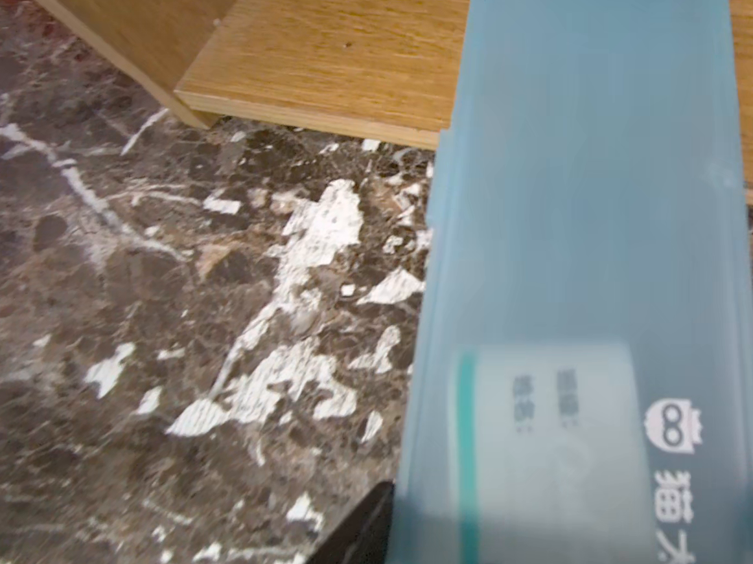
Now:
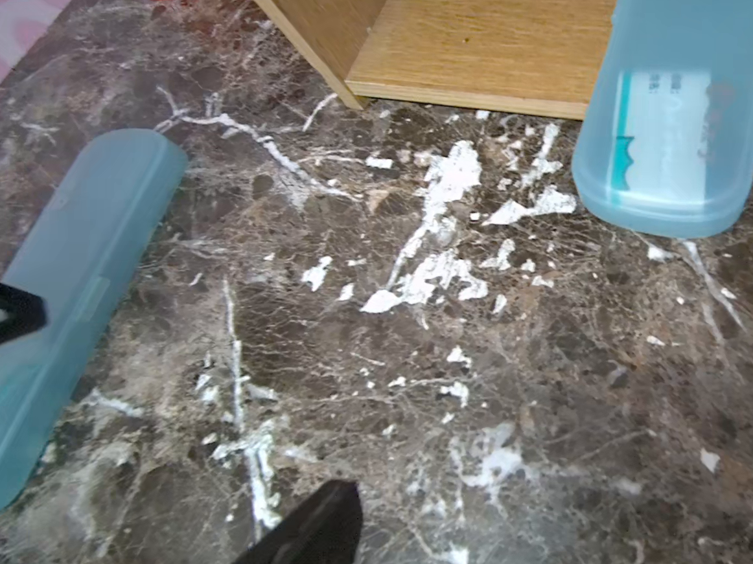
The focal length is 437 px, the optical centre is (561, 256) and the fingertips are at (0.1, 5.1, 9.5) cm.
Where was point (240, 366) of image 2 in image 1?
out of view
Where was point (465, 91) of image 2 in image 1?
[340, 115]
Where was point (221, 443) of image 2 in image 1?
out of view
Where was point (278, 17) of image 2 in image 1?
out of view
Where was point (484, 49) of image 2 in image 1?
[370, 58]
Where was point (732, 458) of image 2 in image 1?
out of view
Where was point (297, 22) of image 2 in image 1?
[75, 4]
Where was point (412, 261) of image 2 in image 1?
[252, 355]
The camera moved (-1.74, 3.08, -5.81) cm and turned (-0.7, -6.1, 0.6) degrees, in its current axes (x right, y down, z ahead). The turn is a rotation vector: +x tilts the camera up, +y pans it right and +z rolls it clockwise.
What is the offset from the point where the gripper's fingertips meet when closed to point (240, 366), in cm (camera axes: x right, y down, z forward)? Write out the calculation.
Match in image 1: out of view, so can't triangulate
Depth ≈ 22.6 cm
Right of the camera ≈ -16.7 cm
Down from the camera ≈ 5.3 cm
Offset = (right, down, depth) - fingertips = (-16.7, 5.3, 22.6) - (0.1, 5.1, 9.5) = (-16.8, 0.2, 13.1) cm
Is that point where the fingertips would close? no
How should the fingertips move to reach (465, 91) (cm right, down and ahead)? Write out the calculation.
Match in image 1: (340, 115)
Lens distortion: small
Corrected for the turn = (340, 115) rotated by (0.7, 6.1, -0.6) degrees = (394, 118)
Disparity in x = 394 - 465 = -71 px
Pixels from centre = 394 - 561 = -167 px
Depth = (focal length · move right - pixels from centre · move ahead) / disparity = (437 · (-1.74) - (-167) · (-5.81)) / (-71) = (-760.38 - 970.27) / (-71) = -1730.65 / (-71) = 24.4 cm
Right of the camera ≈ -5.3 cm
Down from the camera ≈ -8.6 cm
Offset = (right, down, depth) - fingertips = (-5.3, -8.6, 24.4) - (0.1, 5.1, 9.5) = (-5.4, -13.7, 14.9) cm
Is that point where the fingertips would close? no
